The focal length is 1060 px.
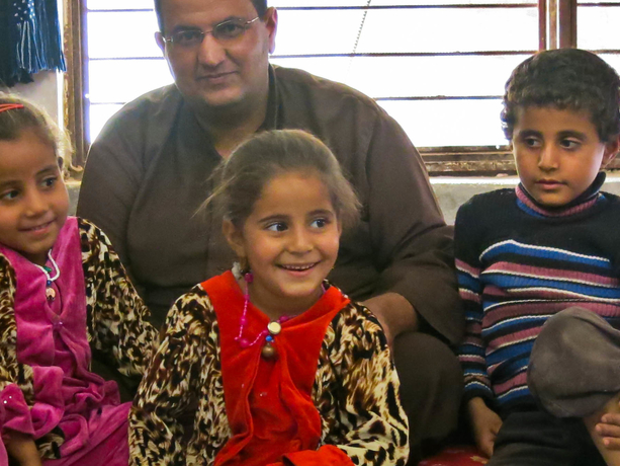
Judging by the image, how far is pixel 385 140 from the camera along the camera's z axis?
2.46 meters

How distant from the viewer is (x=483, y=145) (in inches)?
138

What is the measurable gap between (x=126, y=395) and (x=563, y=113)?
109 cm

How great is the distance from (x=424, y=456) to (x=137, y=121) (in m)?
1.02

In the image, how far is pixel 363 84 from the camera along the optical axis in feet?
11.7

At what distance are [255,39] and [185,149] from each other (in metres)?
0.33

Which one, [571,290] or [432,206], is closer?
[571,290]

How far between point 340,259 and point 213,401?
0.72 m

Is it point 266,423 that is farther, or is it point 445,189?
point 445,189

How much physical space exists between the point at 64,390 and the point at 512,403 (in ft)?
2.83

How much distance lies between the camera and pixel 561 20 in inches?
136

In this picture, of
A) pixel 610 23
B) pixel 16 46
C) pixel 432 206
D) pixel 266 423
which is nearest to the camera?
pixel 266 423

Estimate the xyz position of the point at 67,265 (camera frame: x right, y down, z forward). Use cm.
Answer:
(-47, 6, 206)

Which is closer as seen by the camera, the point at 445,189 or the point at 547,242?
the point at 547,242

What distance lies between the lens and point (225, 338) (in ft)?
5.77

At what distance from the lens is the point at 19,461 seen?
6.20ft

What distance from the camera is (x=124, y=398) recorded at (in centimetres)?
230

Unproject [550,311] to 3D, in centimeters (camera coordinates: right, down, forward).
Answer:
(45, 15, 201)

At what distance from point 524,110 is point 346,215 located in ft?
1.47

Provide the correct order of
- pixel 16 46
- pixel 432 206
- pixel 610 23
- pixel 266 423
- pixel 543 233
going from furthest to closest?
pixel 610 23 > pixel 16 46 > pixel 432 206 > pixel 543 233 > pixel 266 423

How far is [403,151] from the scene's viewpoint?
2463 mm

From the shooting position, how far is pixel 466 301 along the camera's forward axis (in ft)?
7.27

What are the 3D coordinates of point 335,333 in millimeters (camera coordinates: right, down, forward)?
(42, 168, 1759)
